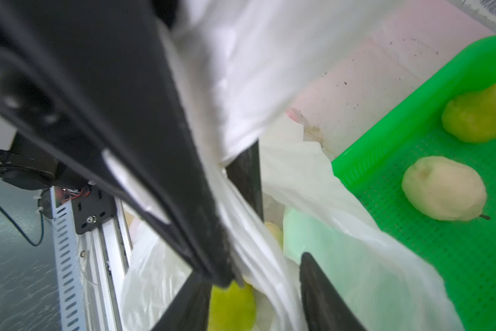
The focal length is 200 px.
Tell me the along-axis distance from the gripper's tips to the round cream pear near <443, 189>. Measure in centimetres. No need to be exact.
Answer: Approximately 12 cm.
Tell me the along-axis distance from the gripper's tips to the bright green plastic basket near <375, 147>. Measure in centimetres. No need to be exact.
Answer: Approximately 16 cm.
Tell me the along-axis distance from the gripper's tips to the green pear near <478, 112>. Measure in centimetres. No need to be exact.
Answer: Approximately 19 cm.
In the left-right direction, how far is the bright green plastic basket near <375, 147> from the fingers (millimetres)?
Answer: Close to 144 mm to the right.
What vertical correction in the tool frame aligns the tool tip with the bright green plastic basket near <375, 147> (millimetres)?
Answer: Move 20 mm down.
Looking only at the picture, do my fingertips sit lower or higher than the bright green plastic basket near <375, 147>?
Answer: The fingertips are lower in the picture.
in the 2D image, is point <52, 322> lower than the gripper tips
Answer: Yep.
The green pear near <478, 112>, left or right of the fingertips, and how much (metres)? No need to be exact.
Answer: 0.28 m to the right, more or less.
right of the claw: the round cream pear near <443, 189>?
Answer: Yep.
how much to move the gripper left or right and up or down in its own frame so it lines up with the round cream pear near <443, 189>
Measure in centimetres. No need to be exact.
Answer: Move the gripper 21 cm to the right and 5 cm down.
